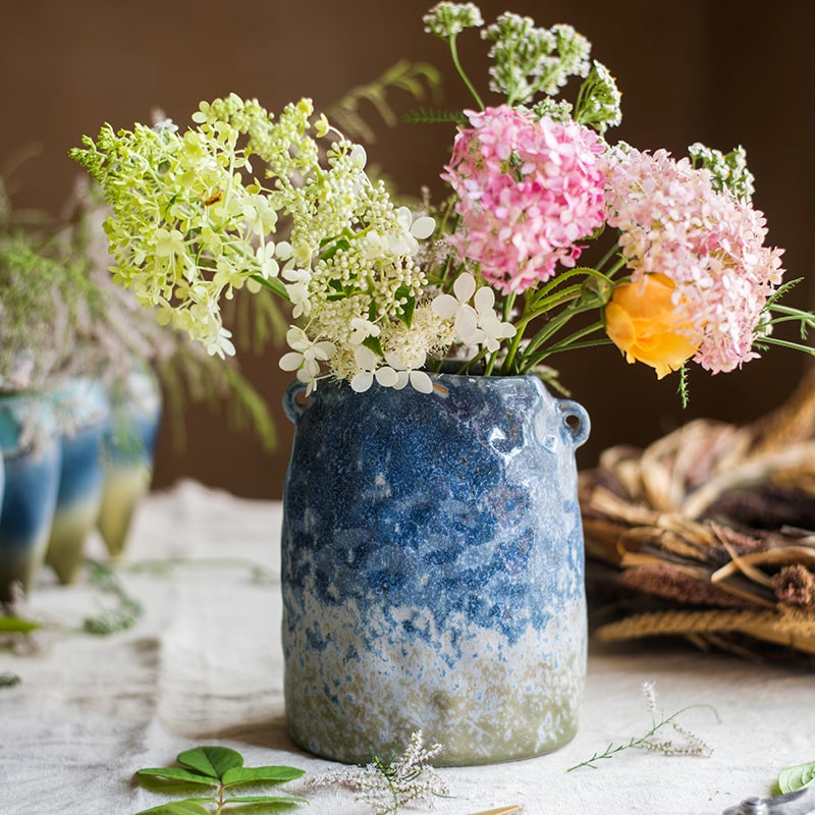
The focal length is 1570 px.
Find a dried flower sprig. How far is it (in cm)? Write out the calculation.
Pixel: (656, 737)
Edges: (566, 771), (719, 720)
Apparent span = sqrt((719 - 566)^2 + (771 - 720)^2) = 161 px
True span: about 7.8 cm
Depth = focal length * true span / apparent span = 1570 * 7.8 / 161 = 76.1 cm
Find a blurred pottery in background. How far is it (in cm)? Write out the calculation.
Pixel: (78, 471)
Edges: (66, 581), (87, 379)
Apparent span = sqrt((87 - 66)^2 + (581 - 379)^2) = 203 px
True span: about 14.0 cm
Depth = focal length * true span / apparent span = 1570 * 14.0 / 203 = 108.3 cm
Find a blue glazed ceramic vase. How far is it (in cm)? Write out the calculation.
Pixel: (435, 569)
Edges: (435, 762), (441, 374)
Apparent span = sqrt((441 - 435)^2 + (762 - 374)^2) = 388 px
True span: about 17.8 cm
Depth = focal length * true span / apparent span = 1570 * 17.8 / 388 = 72.0 cm
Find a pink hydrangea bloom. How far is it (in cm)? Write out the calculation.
Pixel: (696, 248)
Edges: (627, 148), (755, 356)
Apparent span = sqrt((755 - 627)^2 + (356 - 148)^2) = 244 px
True span: about 10.3 cm
Depth = focal length * true span / apparent span = 1570 * 10.3 / 244 = 66.3 cm
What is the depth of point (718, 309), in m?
0.65
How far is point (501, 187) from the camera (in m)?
0.64
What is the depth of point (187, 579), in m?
1.11
